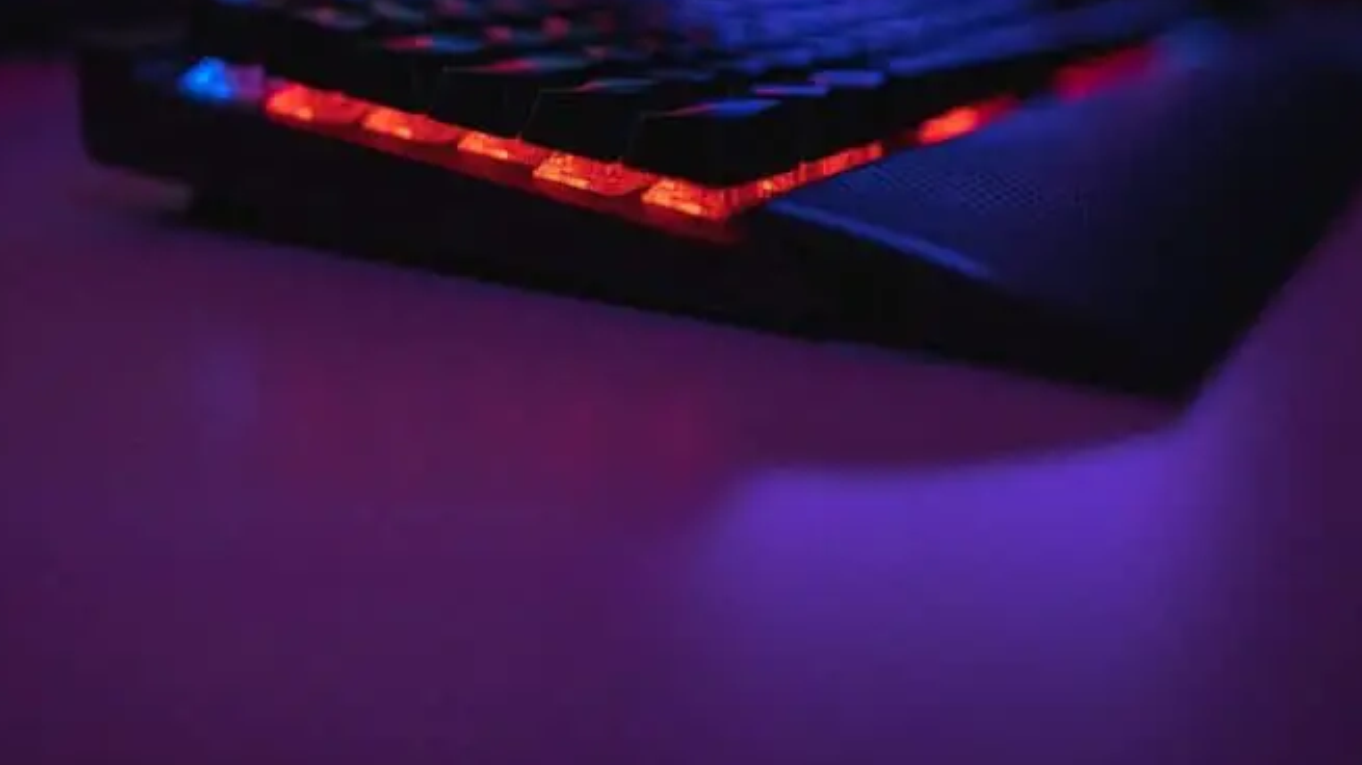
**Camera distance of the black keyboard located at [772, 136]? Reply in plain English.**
It's about 18.7 inches away.

